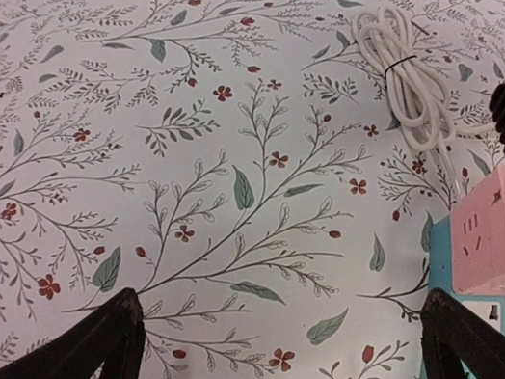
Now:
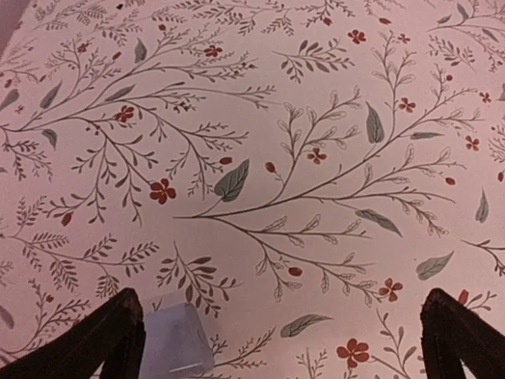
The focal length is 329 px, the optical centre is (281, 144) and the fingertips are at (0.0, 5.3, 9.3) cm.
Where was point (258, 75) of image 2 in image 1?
[123, 155]
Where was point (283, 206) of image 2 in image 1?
[157, 290]
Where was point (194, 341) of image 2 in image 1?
out of view
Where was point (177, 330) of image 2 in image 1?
out of view
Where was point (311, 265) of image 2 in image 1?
[194, 346]
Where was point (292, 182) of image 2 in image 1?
[163, 265]
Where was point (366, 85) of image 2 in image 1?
[233, 146]
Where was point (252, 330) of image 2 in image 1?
out of view
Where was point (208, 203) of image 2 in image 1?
[89, 295]
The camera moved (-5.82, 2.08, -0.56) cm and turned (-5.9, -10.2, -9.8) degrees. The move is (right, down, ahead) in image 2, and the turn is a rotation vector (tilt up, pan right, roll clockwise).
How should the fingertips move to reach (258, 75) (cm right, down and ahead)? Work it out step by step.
Match in image 1: (123, 155)
Lens distortion: too large to triangulate
Depth by eye ≈ 25.7 cm
Right of the camera = (x − centre x) × depth ÷ focal length = (258 − 281) × 25.7 ÷ 329 = -1.8 cm
Down from the camera = (y − centre y) × depth ÷ focal length = (75 − 144) × 25.7 ÷ 329 = -5.4 cm
From the fingertips = (right, down, depth) − fingertips = (-1.8, -5.4, 25.7) − (0.0, 5.3, 9.3) = (-1.8, -10.7, 16.4) cm
If I closed now, would that point be between the fingertips? no
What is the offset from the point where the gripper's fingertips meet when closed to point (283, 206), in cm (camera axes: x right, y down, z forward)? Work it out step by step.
Match in image 1: (157, 290)
Lens distortion: too large to triangulate
Depth by eye ≈ 21.1 cm
Right of the camera = (x − centre x) × depth ÷ focal length = (283 − 281) × 21.1 ÷ 329 = 0.1 cm
Down from the camera = (y − centre y) × depth ÷ focal length = (206 − 144) × 21.1 ÷ 329 = 4.0 cm
From the fingertips = (right, down, depth) − fingertips = (0.1, 4.0, 21.1) − (0.0, 5.3, 9.3) = (0.1, -1.3, 11.8) cm
If I closed now, would that point be between the fingertips? no
